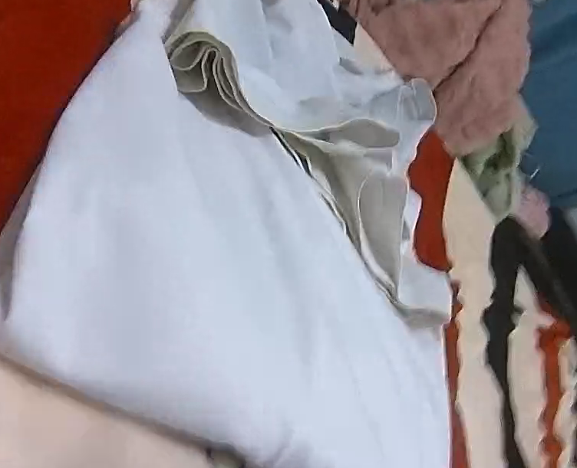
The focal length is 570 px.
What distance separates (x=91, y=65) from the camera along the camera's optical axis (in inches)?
8.50

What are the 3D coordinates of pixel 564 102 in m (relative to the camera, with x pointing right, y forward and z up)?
(0.947, 1.795, 0.498)

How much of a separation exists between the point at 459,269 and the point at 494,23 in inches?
29.33

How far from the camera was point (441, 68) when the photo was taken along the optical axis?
1.105 metres

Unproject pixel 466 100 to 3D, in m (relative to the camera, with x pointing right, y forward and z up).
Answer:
(0.390, 1.202, 0.306)

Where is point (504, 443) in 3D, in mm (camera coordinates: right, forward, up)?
(224, 526, -203)

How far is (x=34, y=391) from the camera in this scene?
13.9cm

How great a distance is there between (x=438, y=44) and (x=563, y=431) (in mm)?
747

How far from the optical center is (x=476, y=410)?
489 millimetres

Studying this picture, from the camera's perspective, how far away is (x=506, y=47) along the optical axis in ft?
3.838

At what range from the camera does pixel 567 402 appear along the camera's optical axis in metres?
0.819

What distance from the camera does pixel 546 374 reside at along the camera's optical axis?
2.490 ft

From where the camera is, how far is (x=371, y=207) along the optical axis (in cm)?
33.0

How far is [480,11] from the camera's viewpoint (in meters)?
1.072
